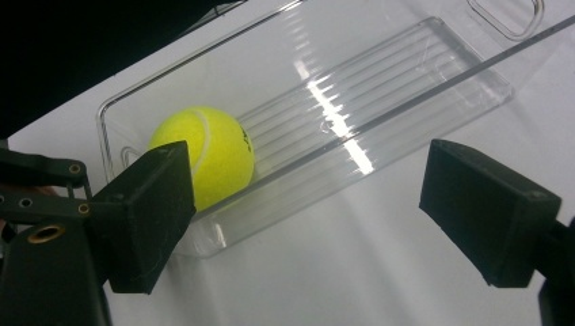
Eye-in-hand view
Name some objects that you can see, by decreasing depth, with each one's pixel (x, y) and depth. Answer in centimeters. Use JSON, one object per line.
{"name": "clear plastic bin", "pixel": [327, 94], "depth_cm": 23.8}
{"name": "yellow tennis ball", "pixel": [221, 158], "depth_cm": 17.0}

